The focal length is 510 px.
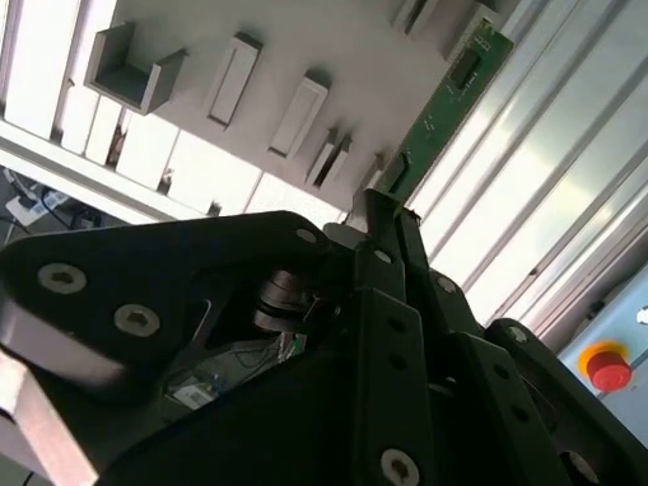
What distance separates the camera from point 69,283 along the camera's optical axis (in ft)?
0.252

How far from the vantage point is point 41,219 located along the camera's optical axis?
1.361 meters

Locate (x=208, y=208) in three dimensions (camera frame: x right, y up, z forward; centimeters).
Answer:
(-8.6, 2.6, 38.3)

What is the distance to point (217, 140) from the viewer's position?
34.5cm

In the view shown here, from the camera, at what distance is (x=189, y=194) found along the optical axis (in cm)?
37.8

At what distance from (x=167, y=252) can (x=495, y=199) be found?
1.005 ft

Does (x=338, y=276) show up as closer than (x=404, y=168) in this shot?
Yes

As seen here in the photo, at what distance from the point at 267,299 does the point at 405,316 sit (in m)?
0.032

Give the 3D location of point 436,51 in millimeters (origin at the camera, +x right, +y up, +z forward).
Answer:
(68, 116, 303)

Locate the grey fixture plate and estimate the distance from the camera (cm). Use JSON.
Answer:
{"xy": [316, 1], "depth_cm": 29.6}

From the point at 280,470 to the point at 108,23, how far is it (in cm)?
33.2

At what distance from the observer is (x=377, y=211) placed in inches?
6.10

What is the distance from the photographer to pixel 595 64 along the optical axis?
0.304 m

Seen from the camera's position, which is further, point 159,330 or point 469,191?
point 469,191

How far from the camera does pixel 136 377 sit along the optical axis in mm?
71

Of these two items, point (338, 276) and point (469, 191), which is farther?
point (469, 191)

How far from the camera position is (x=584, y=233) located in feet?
1.191

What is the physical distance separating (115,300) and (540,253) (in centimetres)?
35.7
